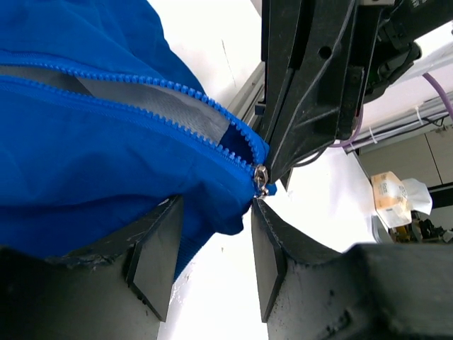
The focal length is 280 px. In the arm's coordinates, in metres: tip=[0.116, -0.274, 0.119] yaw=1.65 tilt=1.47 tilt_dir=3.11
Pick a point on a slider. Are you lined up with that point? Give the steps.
Slider: pixel (260, 176)
Where the gripper would land if lowered vertically: (215, 203)
Gap right in the picture ≈ 0.008 m
Gap up in the picture ≈ 0.010 m
Picture right, in the arm's axes = (cos(yaw), sin(yaw)) = (cos(1.65), sin(1.65)) = (-0.079, 0.997)
Picture up, in the arm's axes = (-sin(yaw), cos(yaw)) = (-0.997, -0.079)
Move = gap right × picture right + gap up × picture up = 0.008 × (-0.079, 0.997) + 0.010 × (-0.997, -0.079) = (-0.011, 0.007) m
New position = tip + move = (0.116, -0.274) + (-0.011, 0.007) = (0.105, -0.267) m
Distance to move = √((-0.011)² + 0.007²) = 0.013 m
Lined up (within 0.02 m)? 0.013 < 0.02, so yes
